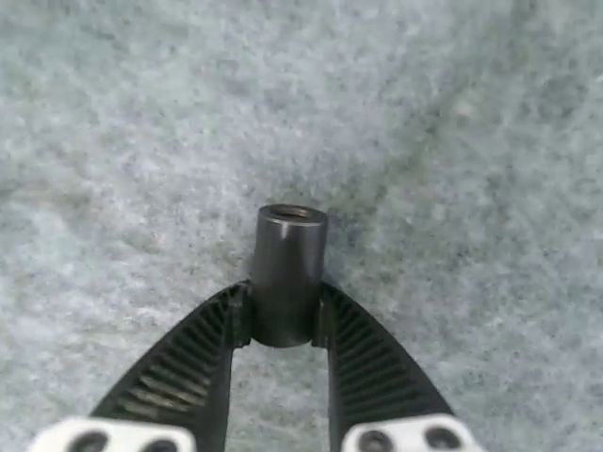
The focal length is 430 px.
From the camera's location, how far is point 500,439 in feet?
0.460

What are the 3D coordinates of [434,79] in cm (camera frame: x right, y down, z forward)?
(3.5, -3.6, 10.9)

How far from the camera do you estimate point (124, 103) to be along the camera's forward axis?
0.110m

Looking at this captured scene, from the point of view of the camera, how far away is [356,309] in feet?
0.360

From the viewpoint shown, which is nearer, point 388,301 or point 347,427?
point 347,427

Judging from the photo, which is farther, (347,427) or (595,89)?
(595,89)

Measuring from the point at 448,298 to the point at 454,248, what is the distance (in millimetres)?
15

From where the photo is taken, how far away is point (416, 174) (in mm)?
116

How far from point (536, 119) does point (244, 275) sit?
8.9cm

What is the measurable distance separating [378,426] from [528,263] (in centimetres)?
7.5

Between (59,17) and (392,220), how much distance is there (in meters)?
0.099

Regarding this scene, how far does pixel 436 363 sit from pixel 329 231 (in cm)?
5.4

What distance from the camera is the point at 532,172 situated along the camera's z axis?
0.116 metres

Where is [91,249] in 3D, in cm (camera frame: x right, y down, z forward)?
(-5.8, 0.7, 12.0)

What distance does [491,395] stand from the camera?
0.135m

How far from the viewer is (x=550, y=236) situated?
12.1cm

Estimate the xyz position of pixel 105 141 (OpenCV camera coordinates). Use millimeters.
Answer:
(-50, -21, 112)

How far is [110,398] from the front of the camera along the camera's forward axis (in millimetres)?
80

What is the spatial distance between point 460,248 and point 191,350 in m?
0.078

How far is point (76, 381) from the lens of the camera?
131 millimetres

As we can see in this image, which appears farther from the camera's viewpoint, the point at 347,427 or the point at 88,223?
the point at 88,223
